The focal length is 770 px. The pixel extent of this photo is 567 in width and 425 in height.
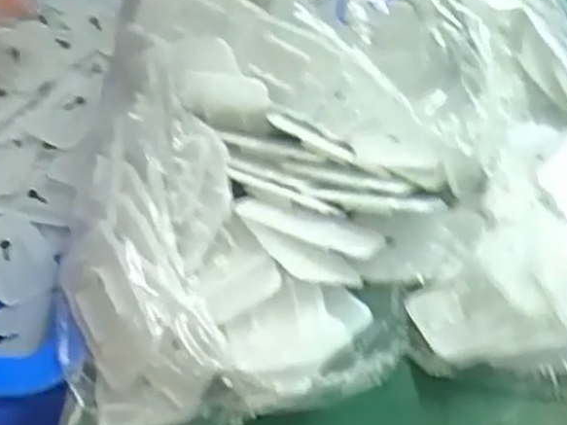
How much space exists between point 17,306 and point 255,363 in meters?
0.26

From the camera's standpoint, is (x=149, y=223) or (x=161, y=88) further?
(x=161, y=88)

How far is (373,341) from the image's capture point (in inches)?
13.33

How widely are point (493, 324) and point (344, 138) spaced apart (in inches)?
4.76

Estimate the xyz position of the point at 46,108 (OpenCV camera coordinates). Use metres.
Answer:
(-0.178, -0.079, 0.604)

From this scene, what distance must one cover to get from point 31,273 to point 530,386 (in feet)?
1.16

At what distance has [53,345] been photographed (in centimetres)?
35.8

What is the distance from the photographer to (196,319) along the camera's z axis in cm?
32.8

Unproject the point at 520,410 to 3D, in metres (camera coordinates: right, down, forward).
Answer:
(0.101, 0.084, 0.322)

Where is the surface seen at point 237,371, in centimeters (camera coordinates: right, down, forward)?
(-1.8, 6.5, 32.1)

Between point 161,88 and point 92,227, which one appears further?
point 161,88

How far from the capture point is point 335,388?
1.062 feet

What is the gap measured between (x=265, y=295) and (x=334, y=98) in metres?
0.12

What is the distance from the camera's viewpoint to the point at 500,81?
1.262ft

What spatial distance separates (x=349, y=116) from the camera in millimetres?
396

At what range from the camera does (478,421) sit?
1.057ft

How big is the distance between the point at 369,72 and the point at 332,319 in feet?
0.43

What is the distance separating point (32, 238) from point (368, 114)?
283 millimetres

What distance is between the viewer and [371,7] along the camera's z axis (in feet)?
1.32

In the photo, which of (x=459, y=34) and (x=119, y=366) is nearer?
(x=119, y=366)

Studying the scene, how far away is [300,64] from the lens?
1.299 feet
